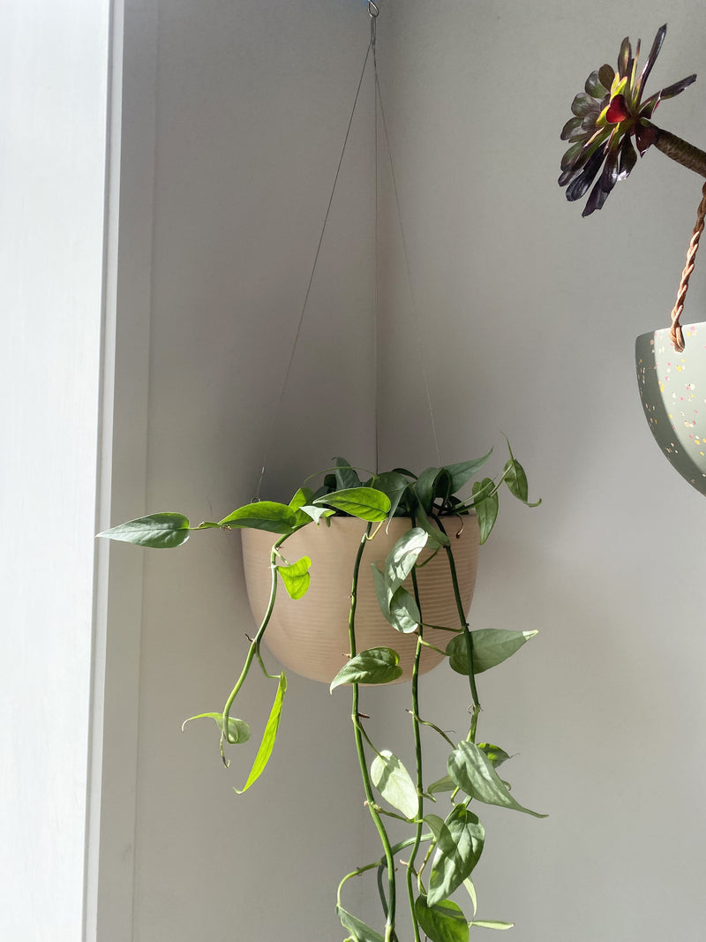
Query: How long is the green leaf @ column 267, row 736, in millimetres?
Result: 102 mm.
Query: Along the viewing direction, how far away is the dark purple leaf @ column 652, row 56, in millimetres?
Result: 786 mm.
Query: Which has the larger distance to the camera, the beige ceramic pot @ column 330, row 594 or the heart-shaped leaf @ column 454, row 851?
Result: The beige ceramic pot.
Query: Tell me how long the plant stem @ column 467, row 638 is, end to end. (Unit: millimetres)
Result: 177 mm.
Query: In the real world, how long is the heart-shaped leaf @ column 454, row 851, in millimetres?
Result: 74 mm.
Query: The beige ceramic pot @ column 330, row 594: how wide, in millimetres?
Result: 198 mm.
